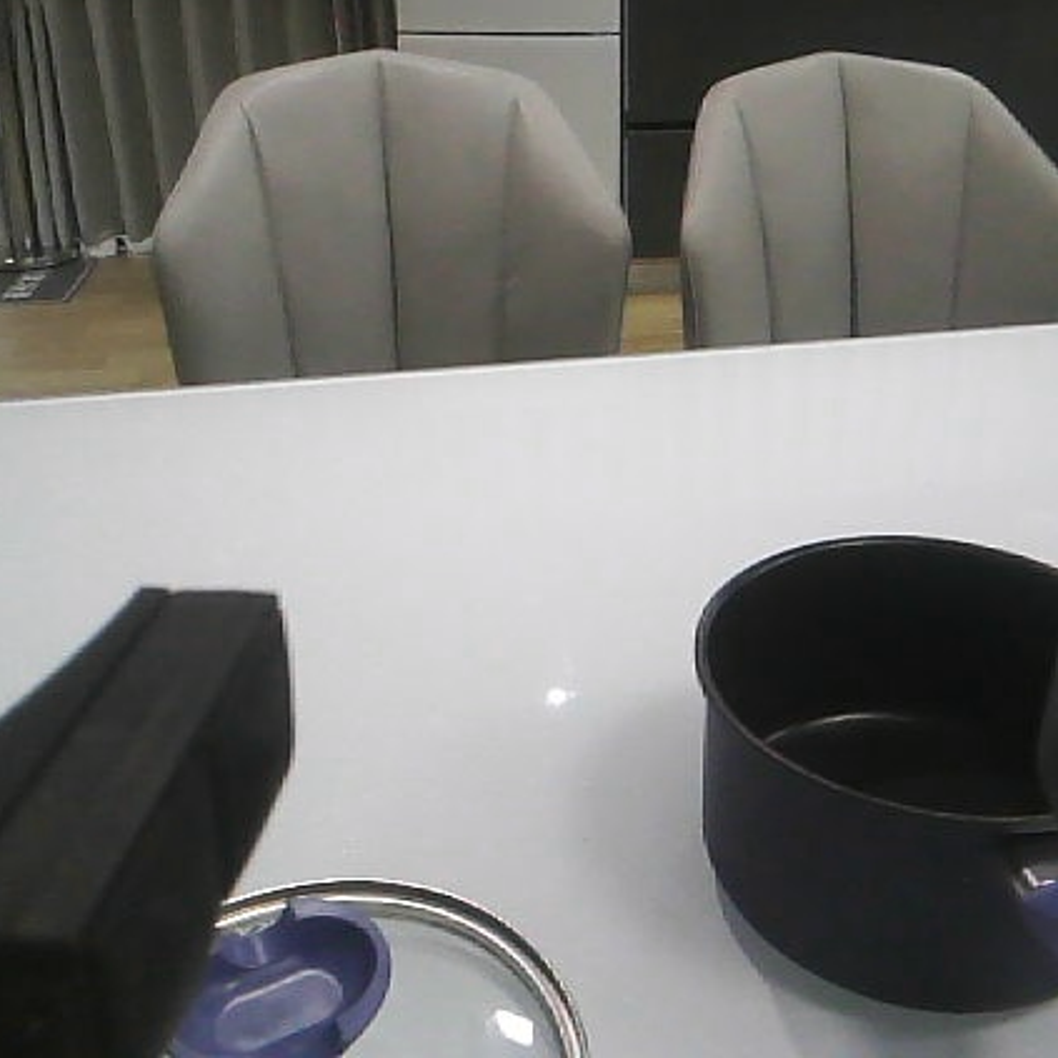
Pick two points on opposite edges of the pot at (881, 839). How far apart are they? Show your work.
Physical size ≈ 17.1 cm
Edges: (877, 995), (911, 539)
Apparent size = √((911 − 877)² + (995 − 539)²) = 457 px
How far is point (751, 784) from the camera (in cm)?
39.3
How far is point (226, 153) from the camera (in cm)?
125.5
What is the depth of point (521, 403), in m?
0.860
